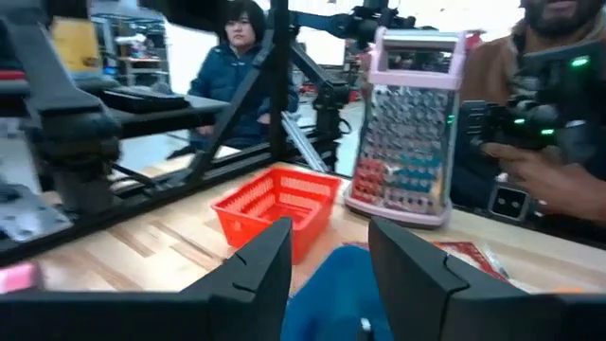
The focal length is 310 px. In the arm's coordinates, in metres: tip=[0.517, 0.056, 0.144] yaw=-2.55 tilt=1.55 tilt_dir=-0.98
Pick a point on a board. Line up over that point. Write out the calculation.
Board: at (330, 278)
Where the gripper would land: below the picture
Error right in the picture ≈ 0.013 m
Error up in the picture ≈ 0.108 m
Picture right, in the arm's axes = (cos(yaw), sin(yaw)) = (cos(-2.55), sin(-2.55)) = (-0.830, -0.558)
Picture up, in the arm's axes = (-sin(yaw), cos(yaw)) = (0.558, -0.830)
Move = error right × picture right + error up × picture up = 0.013 × (-0.830, -0.558) + 0.108 × (0.558, -0.830) = (0.049, -0.097) m
Target = tip + move = (0.517, 0.056) + (0.049, -0.097) = (0.566, -0.041) m
Length of the move = √(0.049² + (-0.097)²) = 0.109 m
Lined up before moving (within 0.02 m)? 0.109 ≥ 0.02, so no
